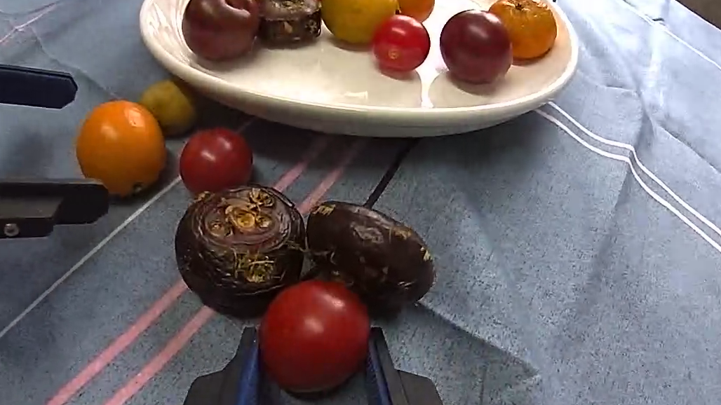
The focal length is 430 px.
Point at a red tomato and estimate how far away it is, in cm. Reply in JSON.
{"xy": [215, 161], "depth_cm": 15.3}
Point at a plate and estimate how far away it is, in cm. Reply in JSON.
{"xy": [325, 85], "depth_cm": 20.3}
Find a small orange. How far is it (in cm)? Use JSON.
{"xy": [122, 151], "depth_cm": 15.3}
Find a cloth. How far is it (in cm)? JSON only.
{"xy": [648, 287], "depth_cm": 14.2}
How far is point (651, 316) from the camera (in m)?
0.134
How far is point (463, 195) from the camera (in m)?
0.162
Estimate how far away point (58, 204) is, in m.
0.122
